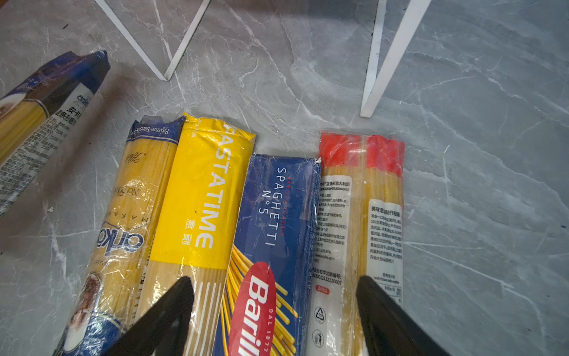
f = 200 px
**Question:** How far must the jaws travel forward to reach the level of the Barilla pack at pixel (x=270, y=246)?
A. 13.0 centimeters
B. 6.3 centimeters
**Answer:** B

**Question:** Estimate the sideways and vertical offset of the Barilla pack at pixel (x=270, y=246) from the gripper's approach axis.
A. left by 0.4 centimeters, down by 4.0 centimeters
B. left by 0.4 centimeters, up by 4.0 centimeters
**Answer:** A

